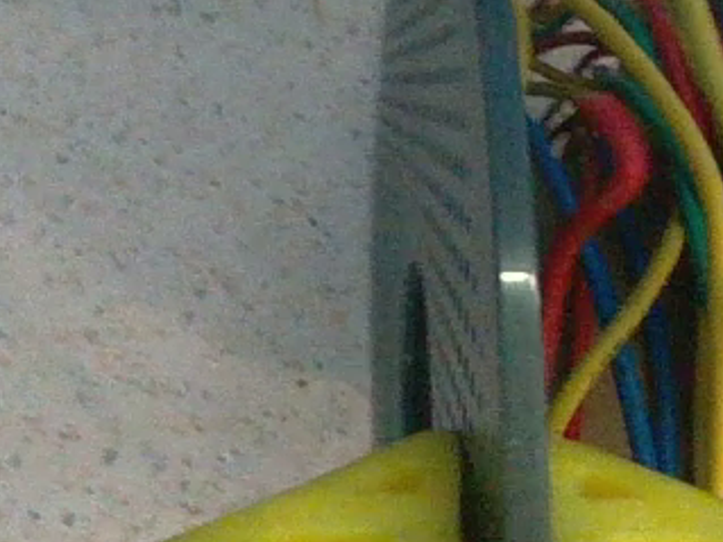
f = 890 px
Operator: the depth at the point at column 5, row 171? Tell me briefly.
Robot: Somewhere near 25.5 centimeters.
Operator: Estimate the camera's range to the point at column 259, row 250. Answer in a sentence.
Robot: That's 25.9 centimeters.
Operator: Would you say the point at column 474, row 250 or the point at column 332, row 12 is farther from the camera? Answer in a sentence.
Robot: That would be the point at column 332, row 12.
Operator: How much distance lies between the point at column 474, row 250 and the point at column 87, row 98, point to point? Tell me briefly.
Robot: roughly 20.5 centimeters
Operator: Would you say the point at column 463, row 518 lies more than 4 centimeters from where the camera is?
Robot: Yep.
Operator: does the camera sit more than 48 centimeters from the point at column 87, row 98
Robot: Nope.
